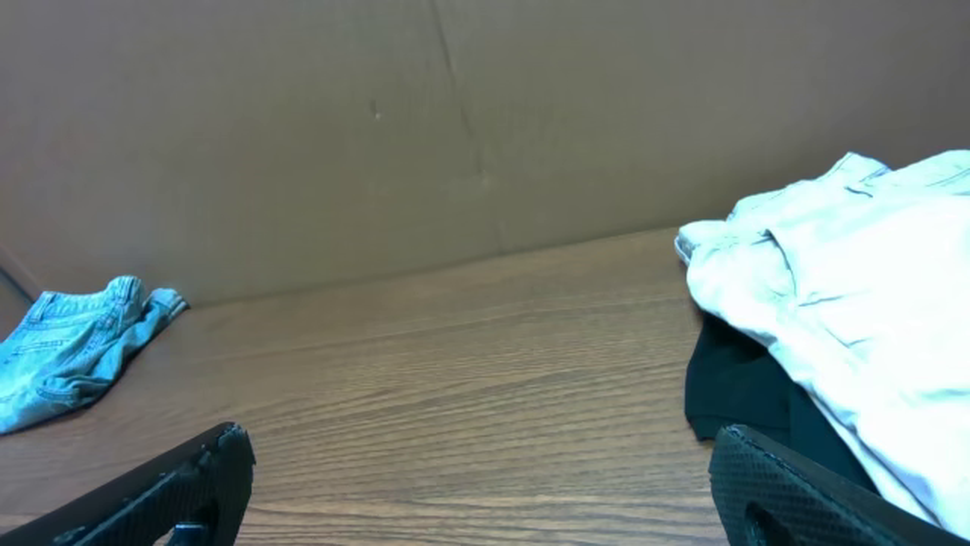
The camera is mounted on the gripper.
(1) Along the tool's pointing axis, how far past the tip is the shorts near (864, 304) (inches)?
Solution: The shorts near (864, 304) is 7.8 inches ahead.
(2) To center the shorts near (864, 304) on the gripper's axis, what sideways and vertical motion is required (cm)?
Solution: The alignment correction needed for the shorts near (864, 304) in the tool frame is 23.8 centimeters to the right and 7.4 centimeters down.
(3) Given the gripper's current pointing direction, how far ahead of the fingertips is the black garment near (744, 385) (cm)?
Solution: It's 18.9 centimeters.
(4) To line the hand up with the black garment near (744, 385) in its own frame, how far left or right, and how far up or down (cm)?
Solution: Go 17.1 centimeters to the right and 13.0 centimeters down.
